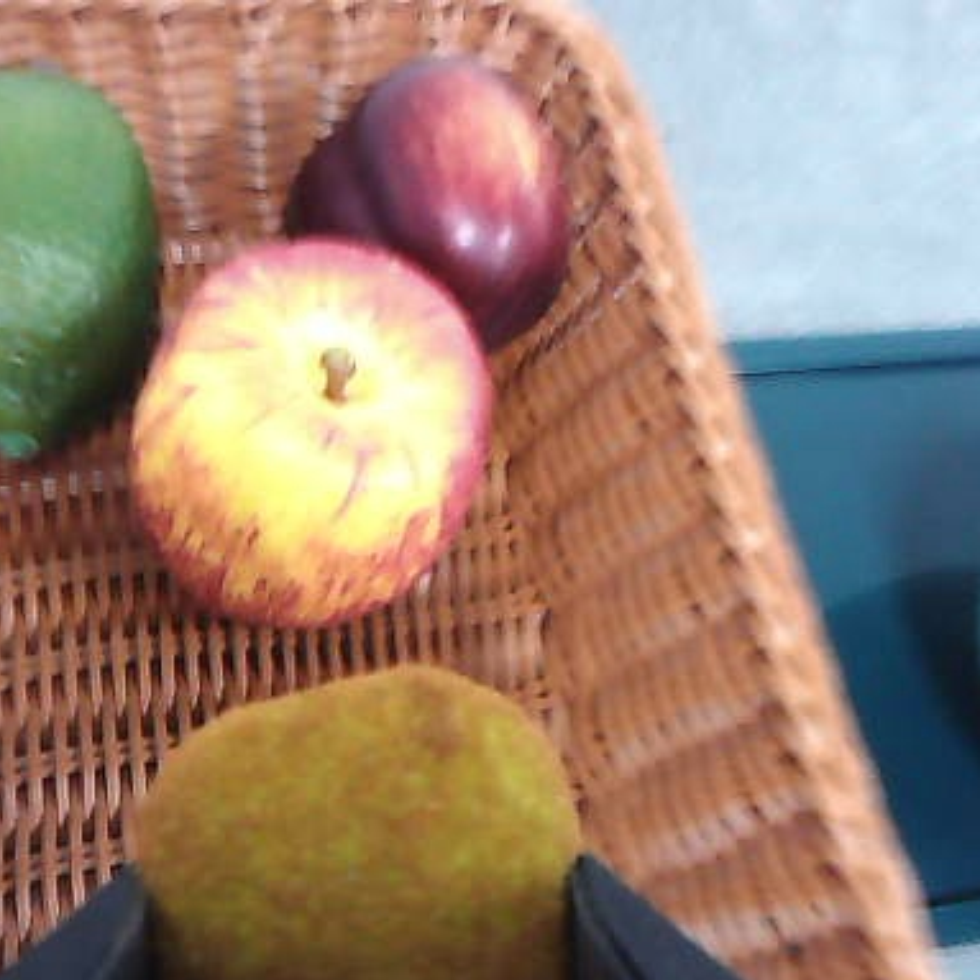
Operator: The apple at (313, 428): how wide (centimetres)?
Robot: About 6.5 cm.
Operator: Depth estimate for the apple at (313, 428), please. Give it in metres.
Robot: Close to 0.206 m.
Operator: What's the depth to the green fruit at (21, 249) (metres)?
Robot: The depth is 0.229 m.
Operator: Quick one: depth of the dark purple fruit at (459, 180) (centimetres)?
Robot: Estimated at 24.0 cm.
